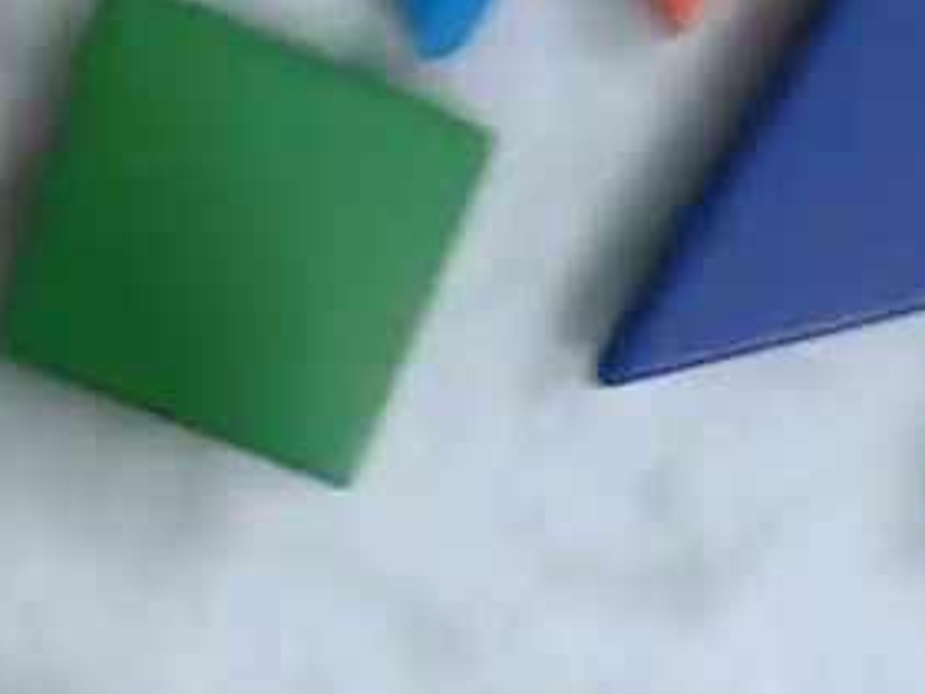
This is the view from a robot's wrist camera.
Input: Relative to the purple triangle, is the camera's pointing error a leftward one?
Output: Yes.
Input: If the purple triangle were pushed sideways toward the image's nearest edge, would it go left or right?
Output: Right.
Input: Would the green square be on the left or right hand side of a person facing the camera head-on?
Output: Right.
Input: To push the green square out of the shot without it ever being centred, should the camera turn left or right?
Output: Right.
